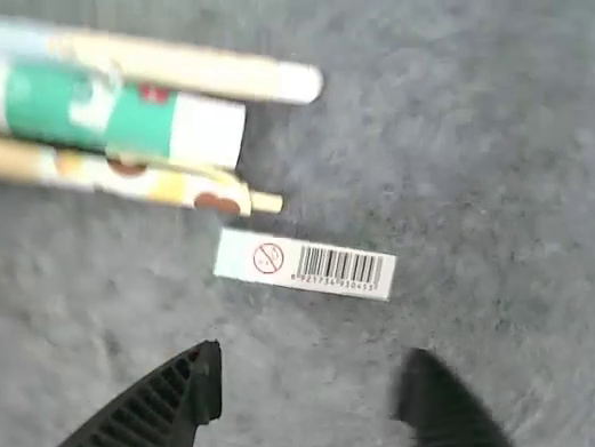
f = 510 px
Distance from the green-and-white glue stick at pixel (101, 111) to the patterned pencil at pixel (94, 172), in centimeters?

2.0 centimeters

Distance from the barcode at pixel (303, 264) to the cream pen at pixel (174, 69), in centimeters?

7.7 centimeters

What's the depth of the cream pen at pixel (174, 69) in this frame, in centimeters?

16.9 centimeters

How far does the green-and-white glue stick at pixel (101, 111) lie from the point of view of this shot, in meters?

0.155 meters

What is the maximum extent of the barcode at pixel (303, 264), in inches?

1.1 inches

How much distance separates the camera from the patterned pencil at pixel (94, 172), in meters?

0.165 meters

